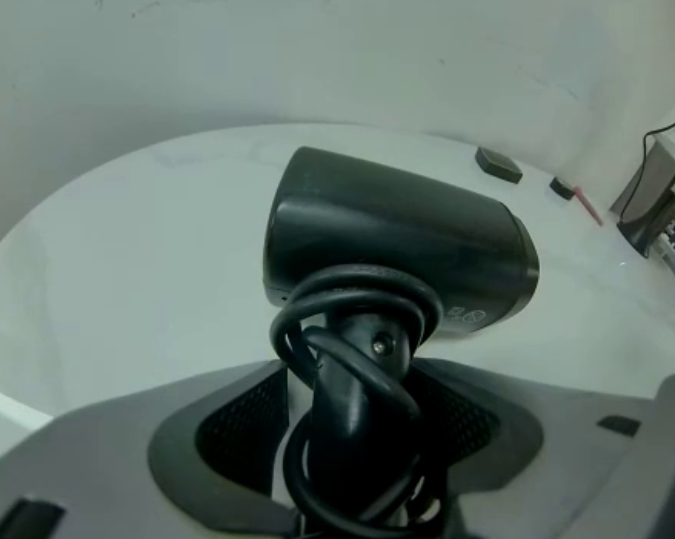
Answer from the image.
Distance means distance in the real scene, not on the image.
- the spot at (342, 211) to the spot at (200, 160) dist: 22 cm.
- the hair dryer seen at (397, 246) distance from lens: 9 cm.
- Euclidean the hair dryer seen at (397, 246)–the spot at (399, 205): 2 cm.
- camera range to the spot at (498, 272): 10 cm.
